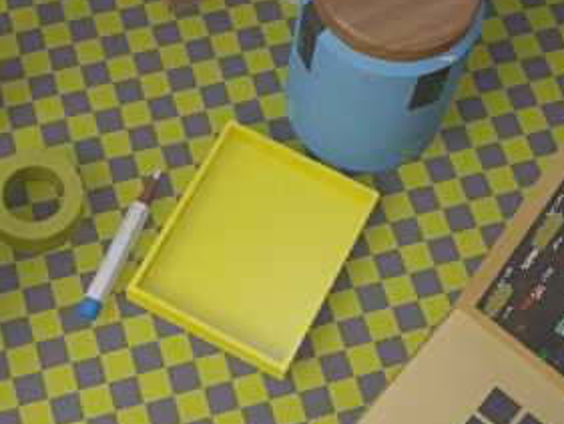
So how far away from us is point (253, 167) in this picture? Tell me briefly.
73.3 centimetres from the camera.
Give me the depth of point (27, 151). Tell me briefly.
I'd say 70.7 centimetres.
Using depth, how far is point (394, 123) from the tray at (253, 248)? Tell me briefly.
That's roughly 9.8 centimetres.
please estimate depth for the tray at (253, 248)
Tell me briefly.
Looks like 71.4 centimetres.
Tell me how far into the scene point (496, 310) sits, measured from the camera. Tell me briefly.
The camera is 68.4 centimetres from point (496, 310).
